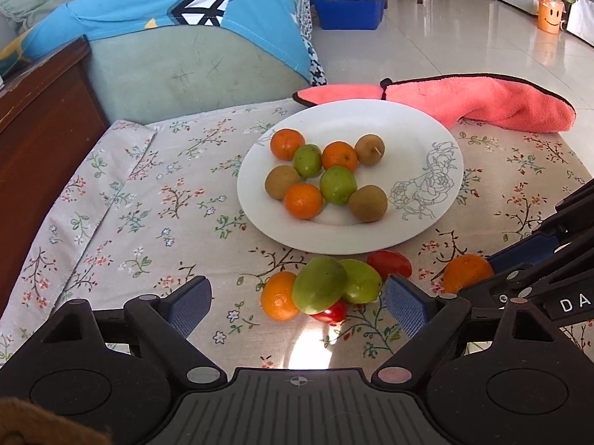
front-most of the white plate, the red tomato seen at 388,263: red tomato
est. distance the green fruit seen at 320,283 to the floral cloth seen at 150,213 (millimetres): 215
estimated width of the green fruit seen at 320,283 (millimetres): 34
the red tomato seen at 388,263 distance from the white plate seen at 420,170 (millimetres): 109
closer to camera (the green fruit seen at 320,283 vs the floral cloth seen at 150,213): green fruit
